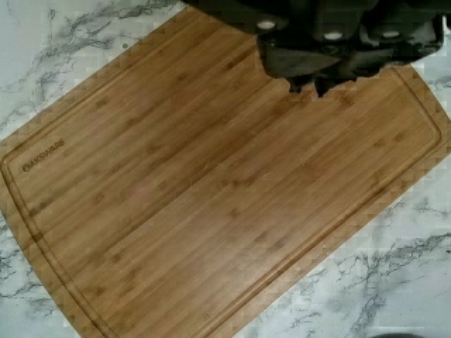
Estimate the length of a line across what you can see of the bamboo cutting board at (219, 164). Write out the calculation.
Physical size ≈ 29.6 cm
Opposite edges: (134, 46), (301, 278)
Apparent size = √((301 - 134)² + (278 - 46)²) = 286 px
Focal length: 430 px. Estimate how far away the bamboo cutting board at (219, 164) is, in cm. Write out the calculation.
Distance = focal length × physical size / apparent size = 430 × 29.6 / 286 = 44.5 cm
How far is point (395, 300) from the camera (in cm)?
42.0
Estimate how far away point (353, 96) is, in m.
0.448
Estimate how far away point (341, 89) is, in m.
0.449
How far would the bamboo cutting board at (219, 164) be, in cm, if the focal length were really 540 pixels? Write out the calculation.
Distance = focal length × physical size / apparent size = 540 × 29.6 / 286 = 55.9 cm
